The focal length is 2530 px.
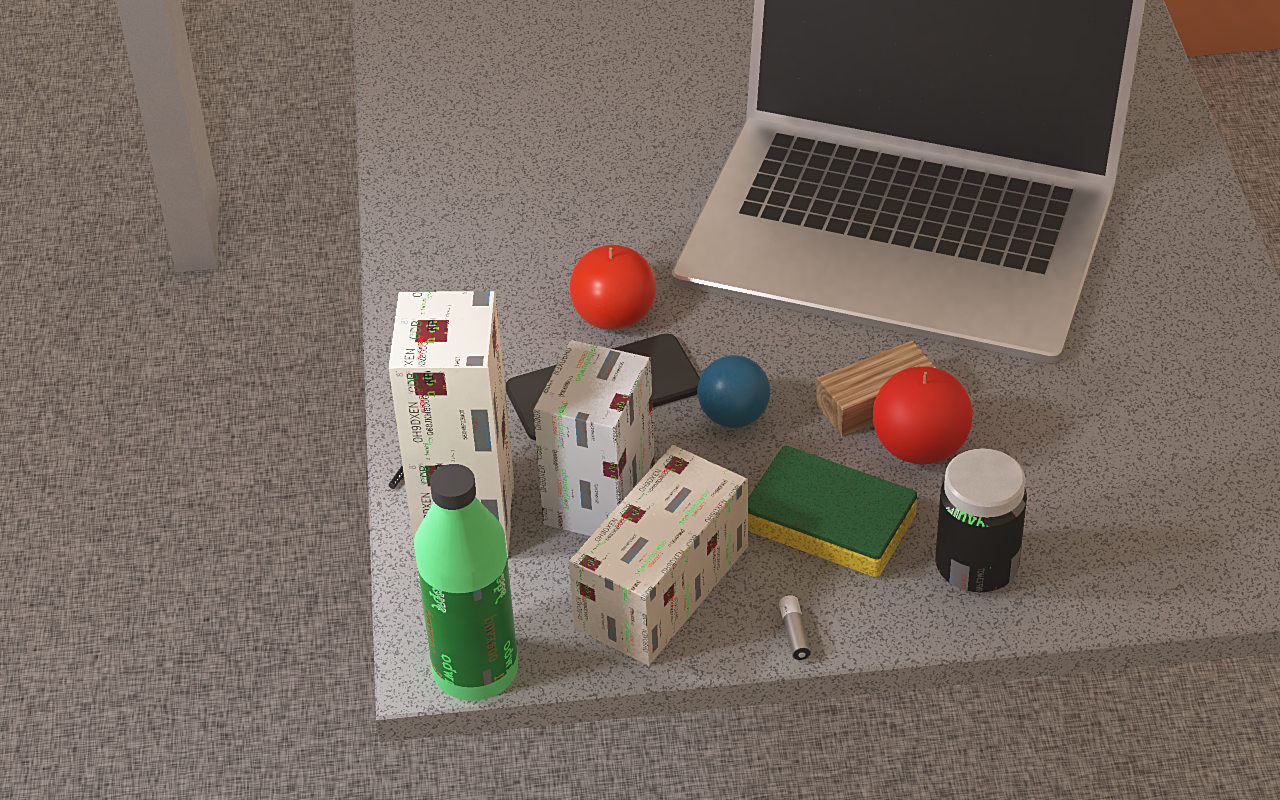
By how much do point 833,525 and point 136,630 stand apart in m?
1.321

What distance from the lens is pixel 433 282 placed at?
2.111 metres

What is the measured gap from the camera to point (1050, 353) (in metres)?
2.012

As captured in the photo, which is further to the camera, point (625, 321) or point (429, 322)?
point (625, 321)

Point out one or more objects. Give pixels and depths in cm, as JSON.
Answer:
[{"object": "ball", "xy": [734, 391], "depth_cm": 194.1}, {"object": "jar", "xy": [981, 520], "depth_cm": 179.6}]

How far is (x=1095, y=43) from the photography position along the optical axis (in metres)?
2.090

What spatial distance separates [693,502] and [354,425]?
1.415 meters

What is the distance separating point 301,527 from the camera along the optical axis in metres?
3.062

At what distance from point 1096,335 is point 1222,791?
0.892 metres

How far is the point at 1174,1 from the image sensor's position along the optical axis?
357.6cm

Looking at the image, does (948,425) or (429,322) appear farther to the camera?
(948,425)

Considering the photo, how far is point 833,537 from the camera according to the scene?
1862 mm

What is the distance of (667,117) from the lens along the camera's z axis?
2.255 meters

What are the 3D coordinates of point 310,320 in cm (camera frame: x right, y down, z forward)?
(-43.3, -10.4, 332.0)

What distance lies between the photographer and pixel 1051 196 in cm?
214.4

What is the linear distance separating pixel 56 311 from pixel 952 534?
1839 millimetres

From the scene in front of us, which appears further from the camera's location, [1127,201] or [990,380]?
[1127,201]

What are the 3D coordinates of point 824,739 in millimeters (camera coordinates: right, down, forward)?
(205, 378, 2813)
